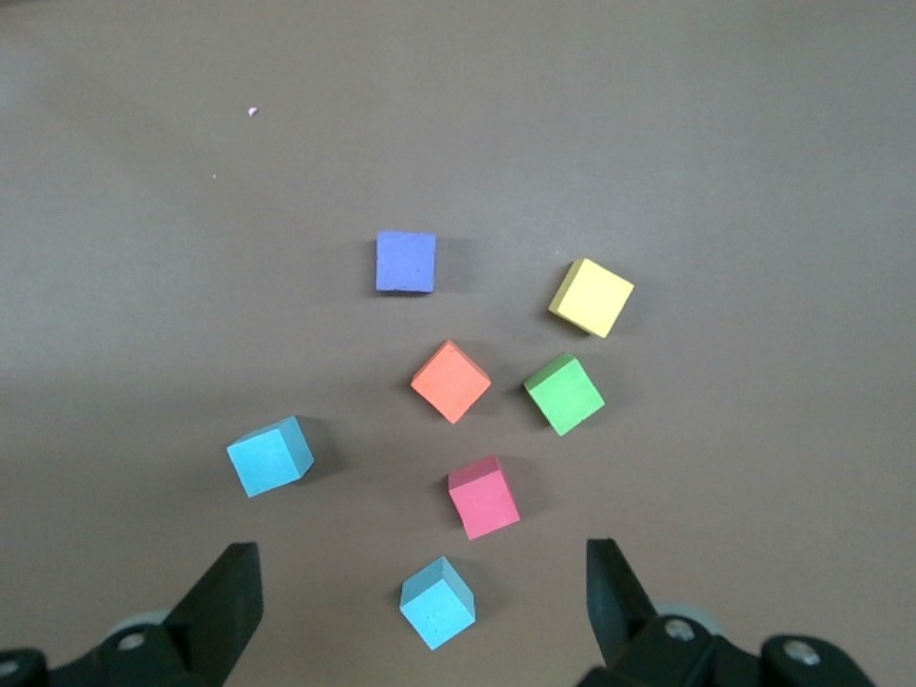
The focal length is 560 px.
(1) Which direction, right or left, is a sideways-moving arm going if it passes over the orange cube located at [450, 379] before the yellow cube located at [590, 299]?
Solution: right
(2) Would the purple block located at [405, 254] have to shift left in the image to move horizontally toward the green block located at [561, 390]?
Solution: no
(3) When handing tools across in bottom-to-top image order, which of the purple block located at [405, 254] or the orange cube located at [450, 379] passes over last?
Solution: the purple block
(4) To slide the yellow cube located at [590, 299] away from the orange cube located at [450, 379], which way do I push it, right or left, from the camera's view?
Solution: right
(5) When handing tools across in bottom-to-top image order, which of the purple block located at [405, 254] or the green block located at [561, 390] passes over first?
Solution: the green block
